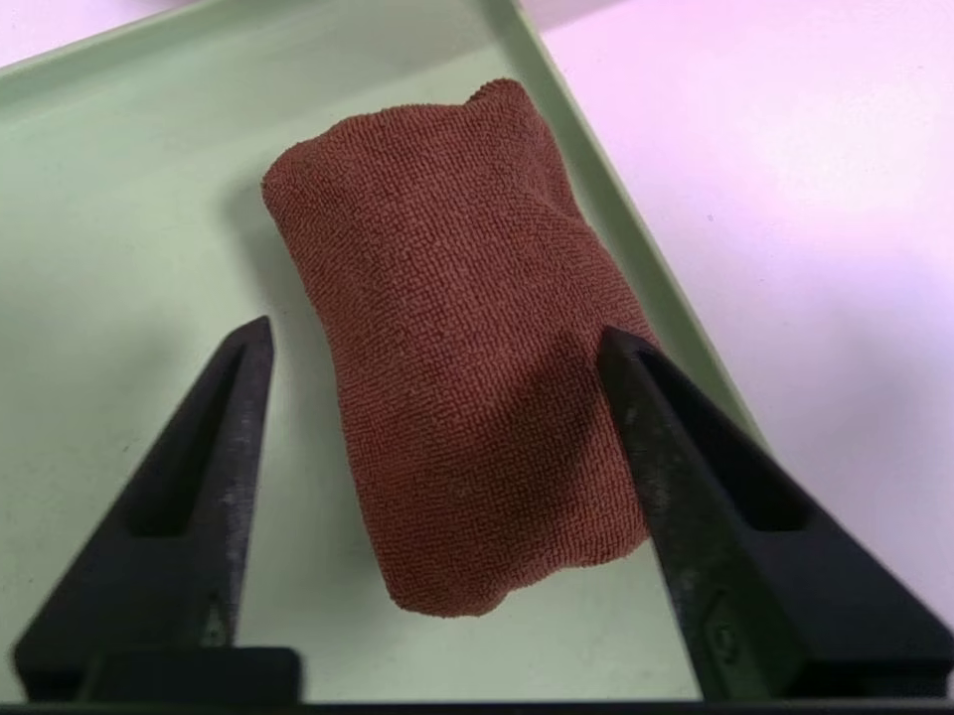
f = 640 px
**If the brown cloth at [466, 286] stays put, which way does the green tray at [15, 246] go to reach it, right or left?**
right

**Is the 0.1 m finger gap too small to fit the brown cloth at [466, 286]?**
Nope

